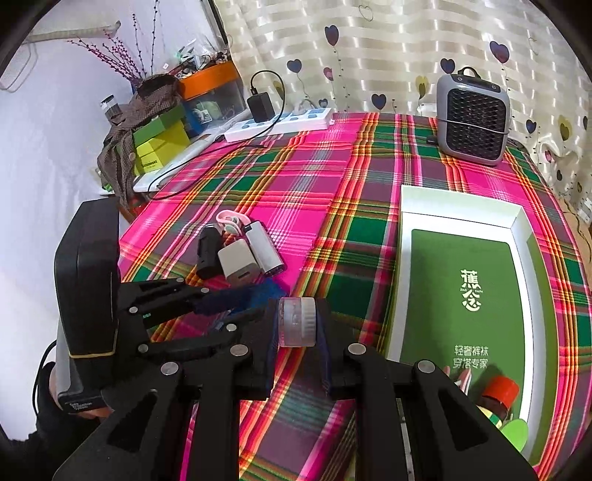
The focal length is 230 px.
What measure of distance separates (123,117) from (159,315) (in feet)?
2.449

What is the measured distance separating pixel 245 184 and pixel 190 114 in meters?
0.535

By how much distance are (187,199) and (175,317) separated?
266 millimetres

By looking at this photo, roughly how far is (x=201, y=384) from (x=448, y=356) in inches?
6.31

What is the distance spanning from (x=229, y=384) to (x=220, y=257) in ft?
0.575

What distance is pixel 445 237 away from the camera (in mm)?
189

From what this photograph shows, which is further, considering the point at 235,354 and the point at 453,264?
the point at 453,264

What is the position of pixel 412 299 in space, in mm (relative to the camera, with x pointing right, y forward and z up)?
(94, 161, -47)

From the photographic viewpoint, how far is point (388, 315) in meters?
0.162

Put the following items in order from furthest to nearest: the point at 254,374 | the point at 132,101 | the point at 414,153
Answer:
the point at 132,101, the point at 414,153, the point at 254,374

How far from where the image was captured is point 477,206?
174 millimetres

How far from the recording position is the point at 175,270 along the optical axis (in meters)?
0.256

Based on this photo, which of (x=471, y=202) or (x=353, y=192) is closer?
(x=471, y=202)

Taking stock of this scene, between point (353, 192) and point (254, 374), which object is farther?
point (353, 192)

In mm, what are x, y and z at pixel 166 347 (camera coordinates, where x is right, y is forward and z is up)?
(-78, 110, -64)

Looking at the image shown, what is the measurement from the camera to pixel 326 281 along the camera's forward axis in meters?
0.197

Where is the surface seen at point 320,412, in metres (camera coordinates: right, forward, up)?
(0.018, 0.126, -0.120)

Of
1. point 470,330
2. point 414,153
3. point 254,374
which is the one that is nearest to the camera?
point 254,374

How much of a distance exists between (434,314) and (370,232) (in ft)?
0.340

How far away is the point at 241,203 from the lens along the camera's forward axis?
31.0 cm

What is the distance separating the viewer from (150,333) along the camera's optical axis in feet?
0.658

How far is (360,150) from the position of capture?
32.8cm

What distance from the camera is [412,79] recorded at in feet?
1.447
